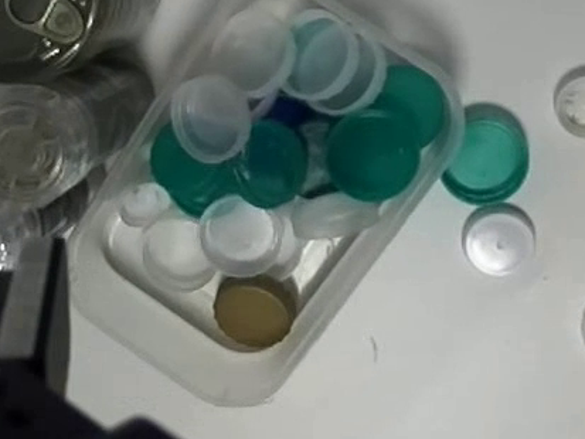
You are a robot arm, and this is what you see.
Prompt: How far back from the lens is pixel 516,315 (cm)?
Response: 47.6 centimetres

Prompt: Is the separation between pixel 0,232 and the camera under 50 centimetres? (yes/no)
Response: Yes

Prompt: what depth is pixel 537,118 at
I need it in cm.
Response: 45.2 centimetres

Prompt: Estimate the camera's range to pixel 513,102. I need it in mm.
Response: 451 millimetres

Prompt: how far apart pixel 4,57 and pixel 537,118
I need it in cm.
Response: 23.7 centimetres

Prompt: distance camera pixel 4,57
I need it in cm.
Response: 36.1 centimetres

